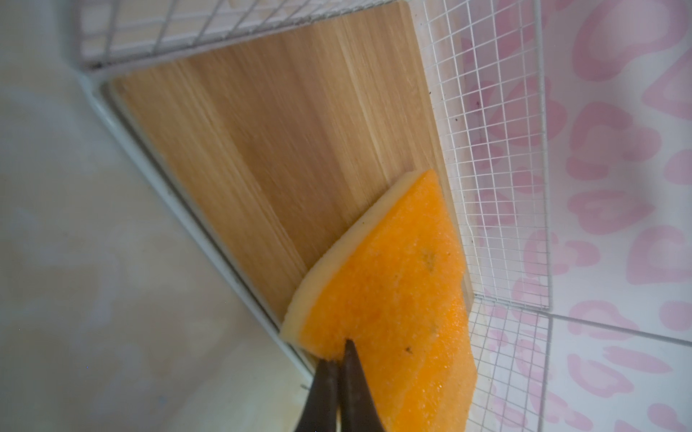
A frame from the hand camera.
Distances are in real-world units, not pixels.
The distance separating point (213, 412) and point (111, 341) is roughly 5 centimeters.
Of point (191, 64) and point (358, 169), the lower depth value goes to point (191, 64).
The distance of point (278, 90) from point (191, 64) is about 3 centimeters.
The scene depth at point (278, 90) is 10 centimeters.
From the viewpoint of this photo, point (111, 341) is 7 centimeters away.
In the real scene, point (355, 304) and point (358, 169) are separated by 7 centimeters, point to point.
